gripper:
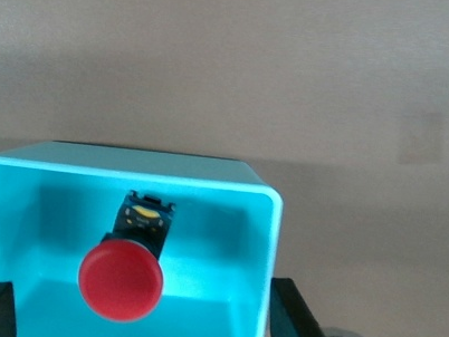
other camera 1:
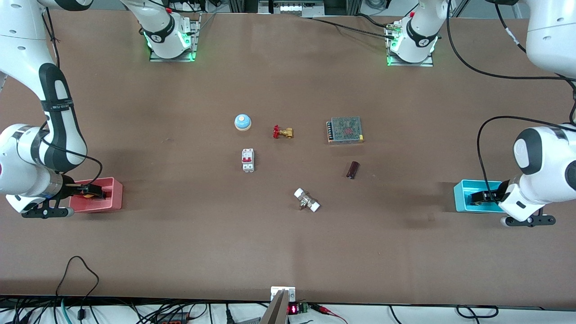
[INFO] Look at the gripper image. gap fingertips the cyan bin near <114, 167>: 2.3 inches
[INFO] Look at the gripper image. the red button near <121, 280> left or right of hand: left
